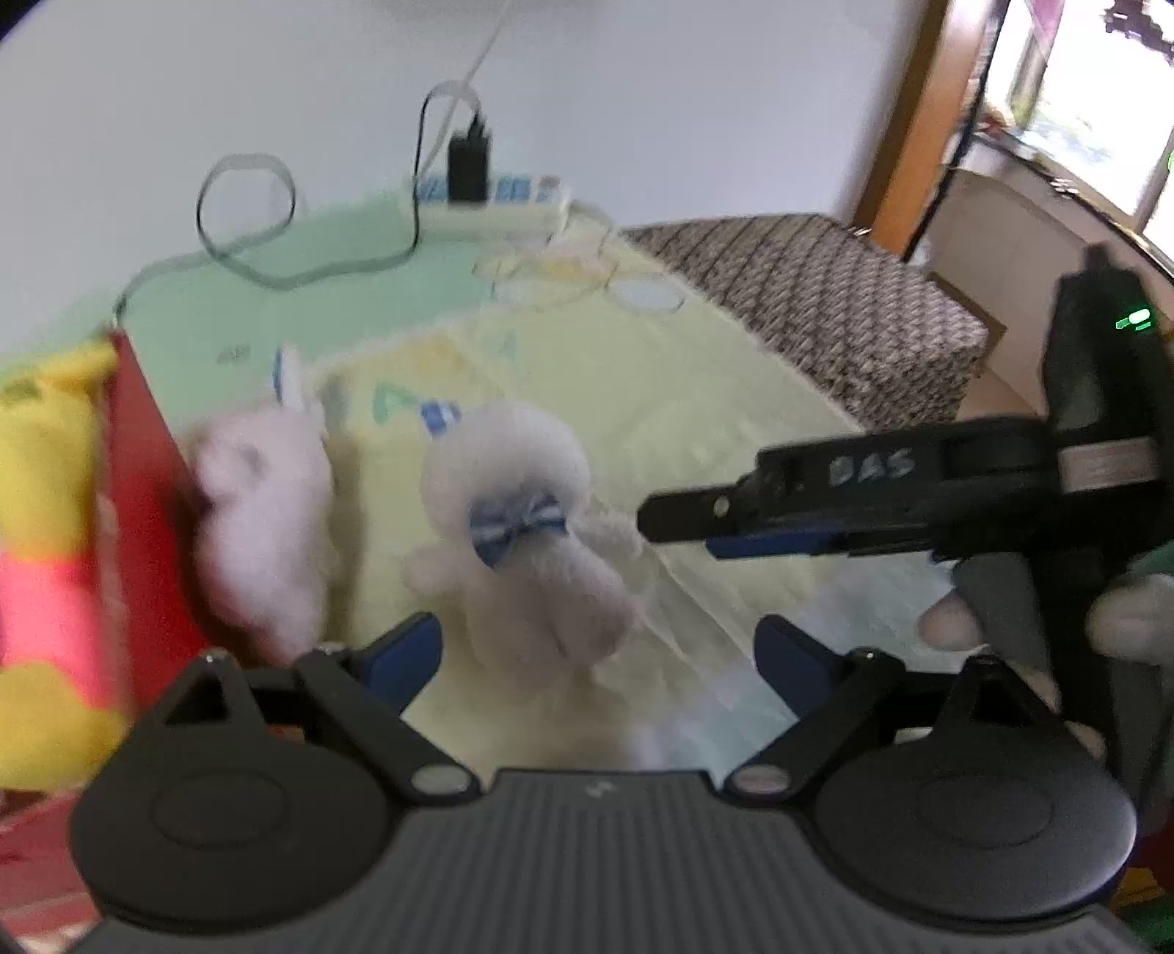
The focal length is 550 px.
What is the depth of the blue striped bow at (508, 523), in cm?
22.8
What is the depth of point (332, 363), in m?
0.340
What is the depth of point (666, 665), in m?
0.240
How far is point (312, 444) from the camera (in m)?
0.226
